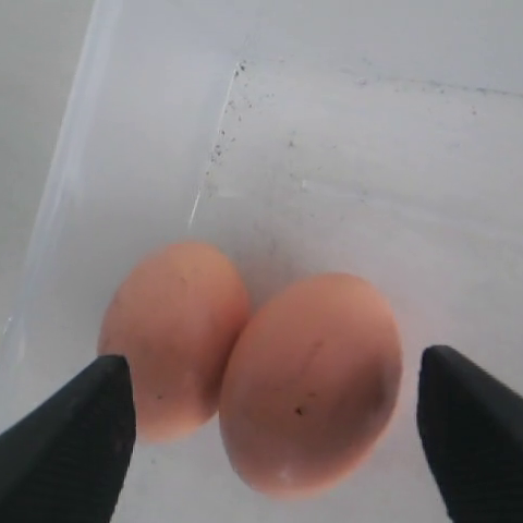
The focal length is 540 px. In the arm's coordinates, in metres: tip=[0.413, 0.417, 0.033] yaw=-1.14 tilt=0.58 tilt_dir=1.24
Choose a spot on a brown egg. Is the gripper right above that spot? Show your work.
Brown egg: pixel (175, 318)
Going straight down, the gripper lands at: (277, 390)
Gap right in the image ~ -0.031 m
Gap up in the image ~ 0.014 m
Image right, in the arm's axes = (cos(yaw), sin(yaw)) = (cos(-1.14), sin(-1.14)) = (0.418, -0.909)
Image up, in the arm's axes = (-sin(yaw), cos(yaw)) = (0.909, 0.418)
Move = gap right * image right + gap up * image up = -0.031 * (0.418, -0.909) + 0.014 * (0.909, 0.418) = (0.000, 0.034) m
New position = tip + move = (0.413, 0.417) + (0.000, 0.034) = (0.413, 0.451) m
Distance to move = sqrt(0.000**2 + 0.034**2) = 0.034 m
Lined up (within 0.02 m)? 0.034 >= 0.02, so no
